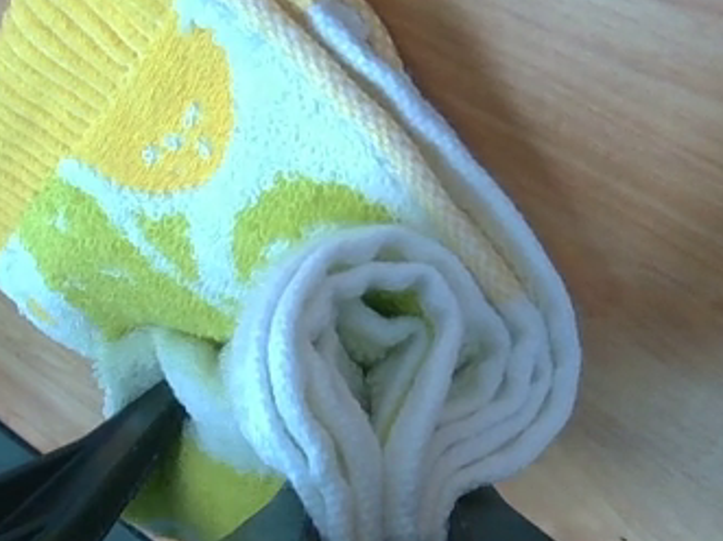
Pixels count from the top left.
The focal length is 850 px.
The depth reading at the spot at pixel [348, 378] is 110 millimeters.
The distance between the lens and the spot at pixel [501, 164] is 117 millimeters.
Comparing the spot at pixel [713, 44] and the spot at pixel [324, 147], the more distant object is the spot at pixel [324, 147].
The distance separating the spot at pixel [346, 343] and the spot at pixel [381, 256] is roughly 12 millimeters.
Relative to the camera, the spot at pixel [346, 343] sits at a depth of 111 millimeters.
